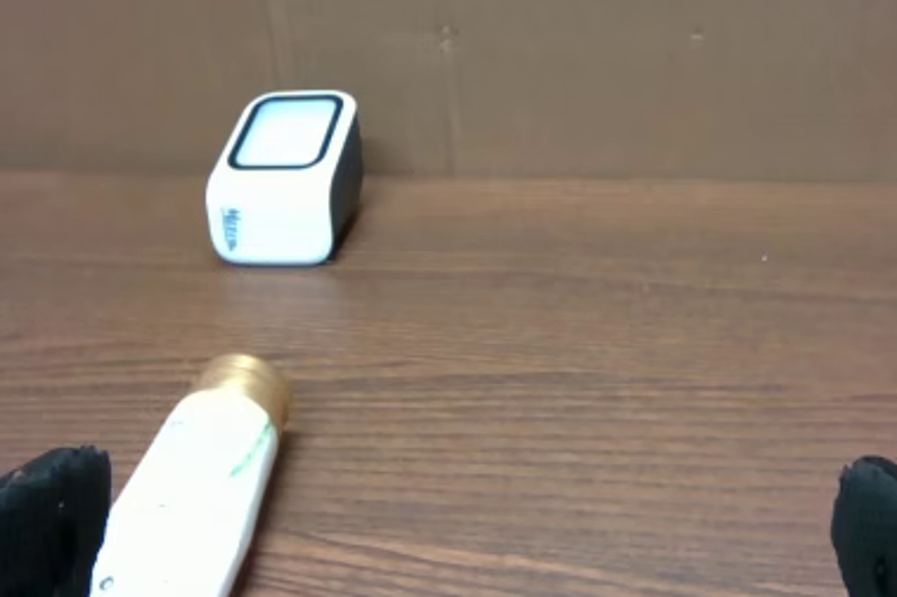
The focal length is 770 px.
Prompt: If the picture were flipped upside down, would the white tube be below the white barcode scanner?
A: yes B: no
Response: B

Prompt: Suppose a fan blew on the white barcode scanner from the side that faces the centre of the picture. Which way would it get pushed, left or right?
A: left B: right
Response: A

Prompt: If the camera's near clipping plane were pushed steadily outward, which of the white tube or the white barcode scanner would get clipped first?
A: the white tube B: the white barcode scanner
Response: A

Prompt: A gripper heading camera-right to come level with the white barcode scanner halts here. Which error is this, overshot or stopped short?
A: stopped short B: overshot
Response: B

